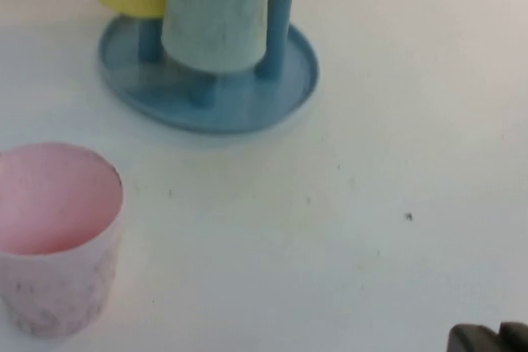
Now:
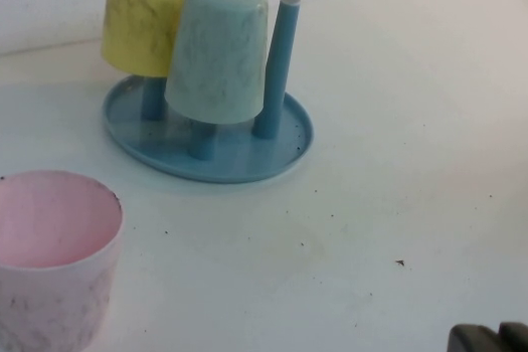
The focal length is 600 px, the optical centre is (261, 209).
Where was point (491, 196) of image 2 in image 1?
[505, 136]
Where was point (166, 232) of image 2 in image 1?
[170, 190]
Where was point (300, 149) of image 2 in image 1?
[305, 89]
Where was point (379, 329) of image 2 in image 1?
[387, 287]
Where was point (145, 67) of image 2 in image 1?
[138, 7]
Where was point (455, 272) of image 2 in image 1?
[465, 222]
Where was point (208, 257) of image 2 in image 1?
[214, 216]
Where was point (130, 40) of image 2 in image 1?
out of view
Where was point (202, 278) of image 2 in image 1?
[208, 239]
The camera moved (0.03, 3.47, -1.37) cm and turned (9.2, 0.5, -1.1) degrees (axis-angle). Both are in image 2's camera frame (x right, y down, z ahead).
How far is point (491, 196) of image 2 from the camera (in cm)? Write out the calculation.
In image 1: (505, 136)
Lens distortion: small
With the camera's turn undone = (505, 136) rotated by (-9.2, -0.5, 1.1) degrees = (498, 237)
Disparity in y = 237 - 196 = 41 px
Pixels from centre = 237 - 209 = 28 px
Depth = (focal length * move down - pixels from centre * move ahead) / disparity = (600 * 3.47 - 28 * (-1.37)) / 41 = (2082 - (-38.36)) / 41 = 2120.36 / 41 = 51.7 cm
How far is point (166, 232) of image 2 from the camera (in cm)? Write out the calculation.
In image 1: (170, 190)
Lens distortion: small
With the camera's turn undone = (170, 190) rotated by (-9.2, -0.5, 1.1) degrees = (163, 285)
Disparity in y = 285 - 232 = 53 px
Pixels from centre = 285 - 209 = 76 px
Depth = (focal length * move down - pixels from centre * move ahead) / disparity = (600 * 3.47 - 76 * (-1.37)) / 53 = (2082 - (-104.12)) / 53 = 2186.12 / 53 = 41.2 cm
